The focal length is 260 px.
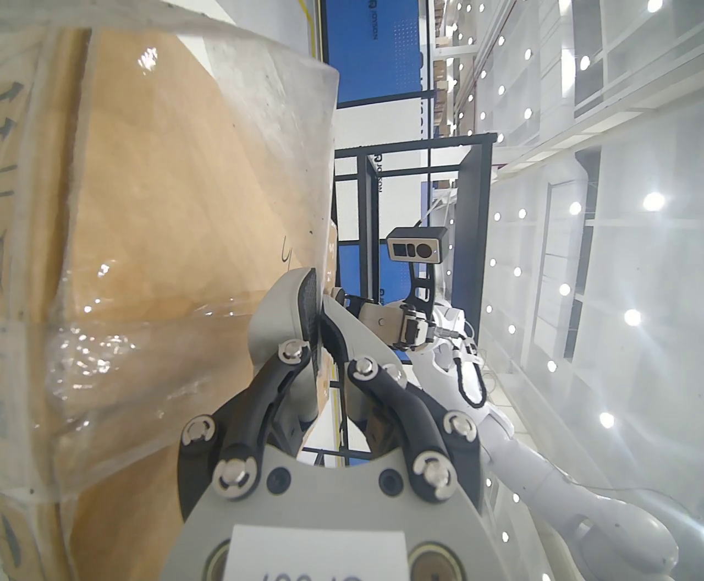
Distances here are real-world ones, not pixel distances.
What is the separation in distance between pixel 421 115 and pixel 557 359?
4.83 metres

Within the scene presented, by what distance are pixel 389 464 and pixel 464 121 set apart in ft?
20.66

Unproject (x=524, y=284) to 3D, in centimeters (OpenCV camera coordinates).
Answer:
(390.9, -23.1, 536.5)

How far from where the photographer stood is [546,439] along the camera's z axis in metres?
4.70

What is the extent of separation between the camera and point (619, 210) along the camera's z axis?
11.130 ft

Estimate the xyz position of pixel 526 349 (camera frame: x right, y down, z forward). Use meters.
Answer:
(3.958, 1.132, 5.353)

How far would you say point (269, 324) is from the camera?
0.343 ft

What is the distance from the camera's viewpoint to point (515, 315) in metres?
5.64

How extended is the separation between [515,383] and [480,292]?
20.072 feet

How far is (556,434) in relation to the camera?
4.54 metres

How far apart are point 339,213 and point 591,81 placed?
393.9 centimetres

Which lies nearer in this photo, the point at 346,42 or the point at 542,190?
the point at 346,42

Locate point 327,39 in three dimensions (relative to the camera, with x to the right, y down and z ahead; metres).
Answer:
(-0.094, -2.610, 2.555)

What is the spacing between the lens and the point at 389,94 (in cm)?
255.8

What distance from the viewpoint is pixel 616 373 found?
352.3cm

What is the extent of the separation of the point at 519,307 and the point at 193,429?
6.74 meters

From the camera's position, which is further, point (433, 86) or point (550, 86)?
point (550, 86)

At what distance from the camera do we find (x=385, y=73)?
2.52 meters

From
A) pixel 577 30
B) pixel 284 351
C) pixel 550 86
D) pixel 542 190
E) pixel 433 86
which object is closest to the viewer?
pixel 284 351

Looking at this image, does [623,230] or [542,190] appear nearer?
[623,230]

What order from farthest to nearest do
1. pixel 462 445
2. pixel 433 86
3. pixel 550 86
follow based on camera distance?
pixel 550 86, pixel 433 86, pixel 462 445

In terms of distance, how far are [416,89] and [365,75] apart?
0.53 m

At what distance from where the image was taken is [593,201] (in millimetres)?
3811
